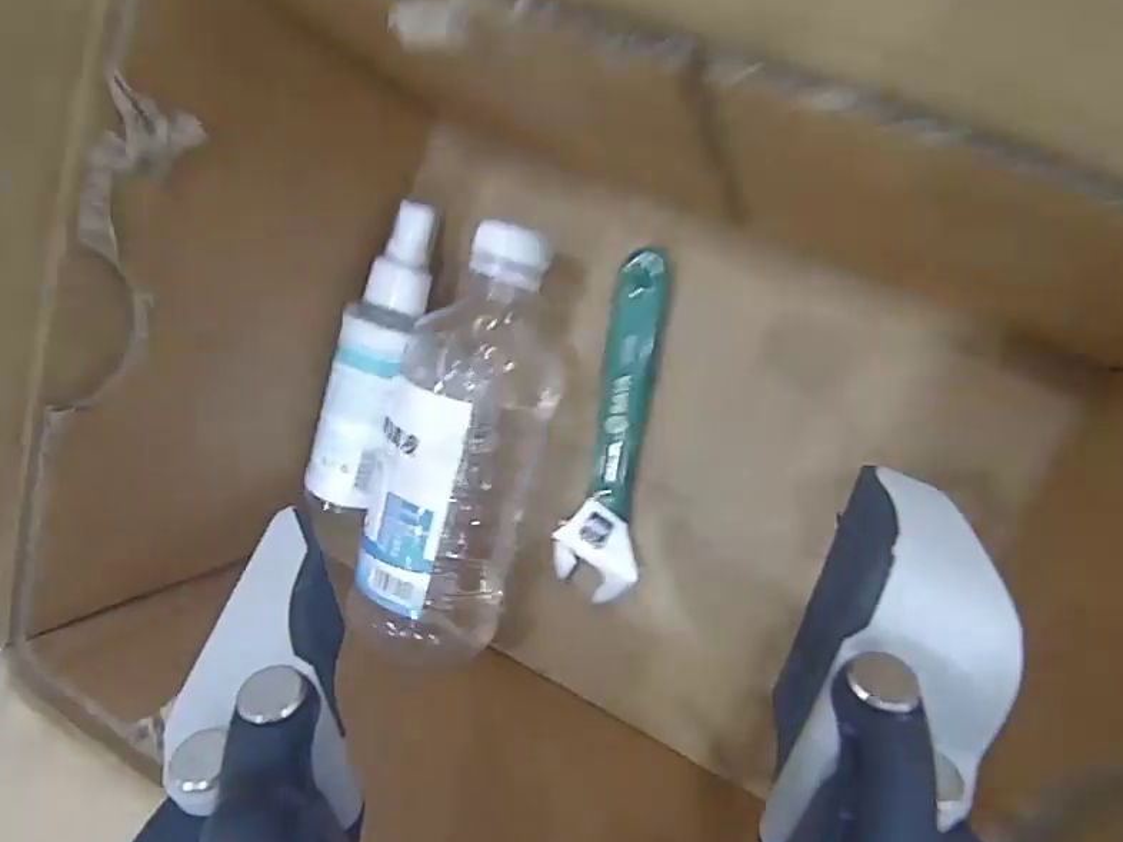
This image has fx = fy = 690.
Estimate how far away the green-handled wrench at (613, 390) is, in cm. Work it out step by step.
Real span ≈ 13.3 cm
Edges: (594, 567), (629, 258)
Apparent span = sqrt((629 - 594)^2 + (567 - 258)^2) = 311 px
Distance = focal length * real span / apparent span = 690 * 13.3 / 311 = 29.5 cm
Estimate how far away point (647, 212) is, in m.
0.276
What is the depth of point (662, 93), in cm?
14.8
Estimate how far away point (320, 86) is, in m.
0.225
